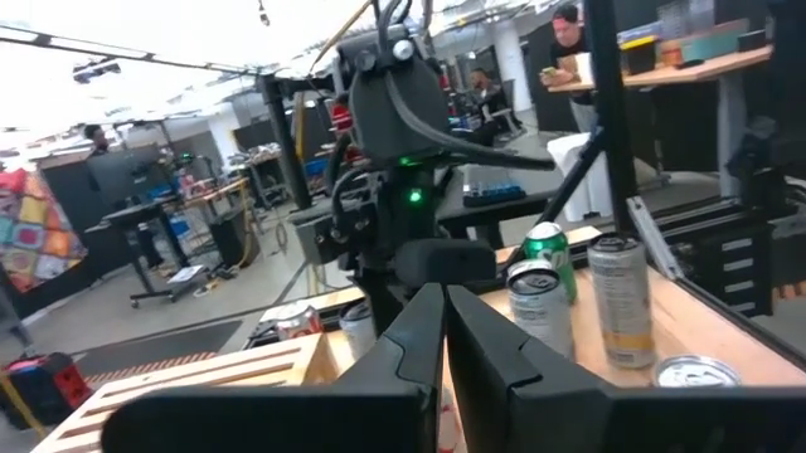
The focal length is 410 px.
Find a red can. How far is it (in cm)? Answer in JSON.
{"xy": [297, 322], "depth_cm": 59.6}
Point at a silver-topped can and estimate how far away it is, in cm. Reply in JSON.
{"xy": [617, 256], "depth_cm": 43.8}
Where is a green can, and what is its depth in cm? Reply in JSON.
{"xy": [547, 239], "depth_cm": 60.8}
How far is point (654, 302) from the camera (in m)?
0.586
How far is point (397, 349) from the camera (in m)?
0.069
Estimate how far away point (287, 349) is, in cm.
40.6
